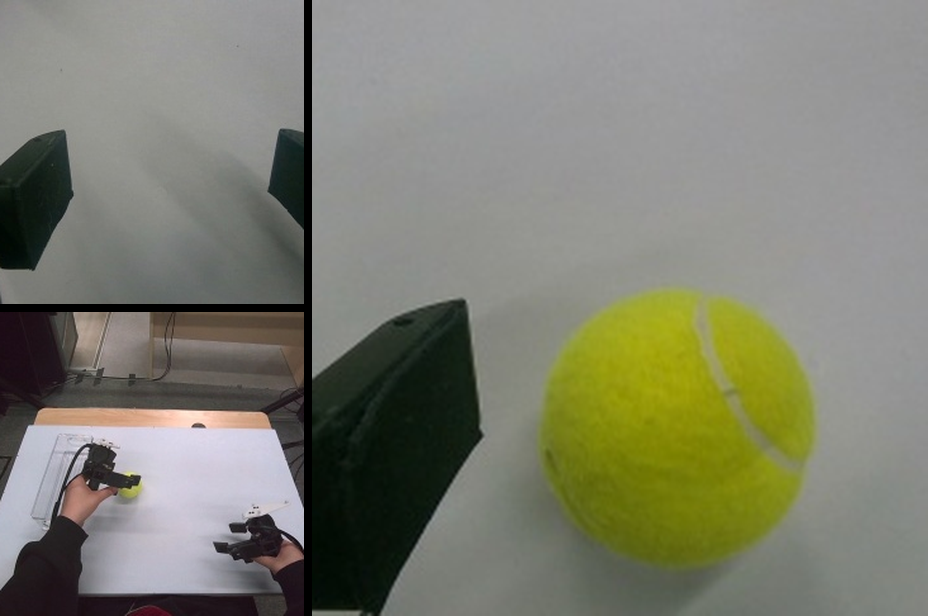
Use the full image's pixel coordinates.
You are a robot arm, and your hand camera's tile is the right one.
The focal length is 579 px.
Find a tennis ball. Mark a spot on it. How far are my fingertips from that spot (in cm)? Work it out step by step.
Where the fingertips would meet: at (722, 328), depth ≈ 11.2 cm
Tennis ball: at (679, 429), depth ≈ 11.4 cm
Forward = object depth − fingertip depth = 11.4 − 11.2 = 0.2 cm
Right of the fingertips ≈ -0.8 cm
Down from the fingertips ≈ 2.0 cm
Distance = √(forward² + right² + down²) = √(0.2² + (-0.8)² + 2.0²) = 2.2 cm
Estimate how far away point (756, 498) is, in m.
0.122
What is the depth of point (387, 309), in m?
0.174
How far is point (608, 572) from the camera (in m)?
0.159
